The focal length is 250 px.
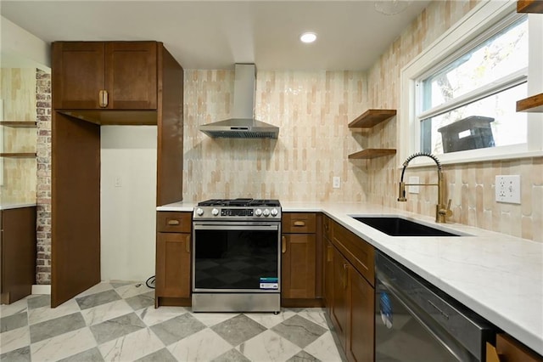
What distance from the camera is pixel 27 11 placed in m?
1.83

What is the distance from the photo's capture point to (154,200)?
2.77m

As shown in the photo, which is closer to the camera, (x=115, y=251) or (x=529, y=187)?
(x=529, y=187)

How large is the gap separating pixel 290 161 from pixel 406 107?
49.6 inches

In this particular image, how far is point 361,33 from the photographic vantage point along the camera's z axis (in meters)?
2.08

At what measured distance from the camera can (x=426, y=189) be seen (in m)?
1.71

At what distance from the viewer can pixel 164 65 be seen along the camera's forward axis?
2268 mm

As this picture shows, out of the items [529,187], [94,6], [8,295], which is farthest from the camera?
[8,295]

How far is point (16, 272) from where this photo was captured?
2309mm

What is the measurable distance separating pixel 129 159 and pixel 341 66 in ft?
8.37

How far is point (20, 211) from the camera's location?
2.32m

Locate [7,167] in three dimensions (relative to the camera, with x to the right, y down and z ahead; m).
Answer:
(-2.74, -0.14, 2.55)

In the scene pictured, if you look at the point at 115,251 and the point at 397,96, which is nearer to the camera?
the point at 397,96

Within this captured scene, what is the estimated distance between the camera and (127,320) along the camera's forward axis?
201cm

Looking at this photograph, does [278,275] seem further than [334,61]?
No

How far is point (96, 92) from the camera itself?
2205mm

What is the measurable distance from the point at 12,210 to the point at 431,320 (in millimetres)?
3222

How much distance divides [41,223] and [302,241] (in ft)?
8.47

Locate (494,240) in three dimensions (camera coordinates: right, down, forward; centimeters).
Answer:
(94, 25, 104)

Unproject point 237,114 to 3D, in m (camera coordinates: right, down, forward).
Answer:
(-0.36, -0.70, 2.61)

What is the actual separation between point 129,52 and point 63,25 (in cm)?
47

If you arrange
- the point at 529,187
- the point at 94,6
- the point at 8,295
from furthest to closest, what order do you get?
1. the point at 8,295
2. the point at 94,6
3. the point at 529,187

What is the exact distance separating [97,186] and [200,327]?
190 centimetres
